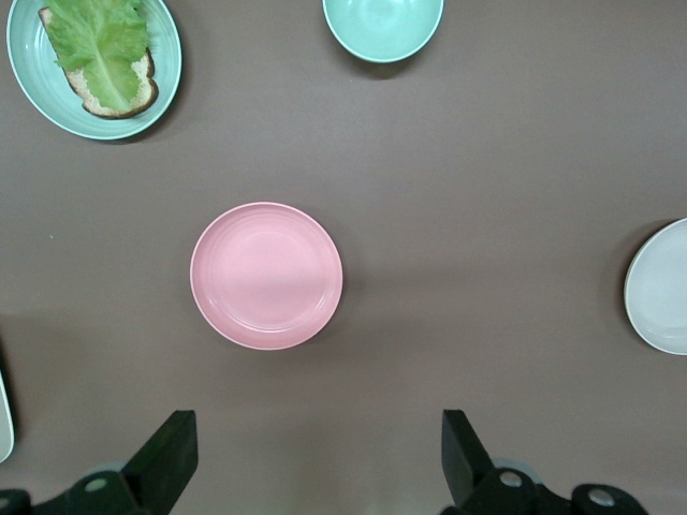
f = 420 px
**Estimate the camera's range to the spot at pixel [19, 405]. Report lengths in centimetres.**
59 cm.

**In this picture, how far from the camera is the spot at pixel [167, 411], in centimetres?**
60 cm.

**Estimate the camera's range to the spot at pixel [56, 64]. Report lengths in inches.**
20 in.

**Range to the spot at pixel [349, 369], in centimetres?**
59 cm.

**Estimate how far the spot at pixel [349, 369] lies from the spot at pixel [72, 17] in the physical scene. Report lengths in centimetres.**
55 cm.

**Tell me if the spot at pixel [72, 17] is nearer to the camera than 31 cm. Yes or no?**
No.

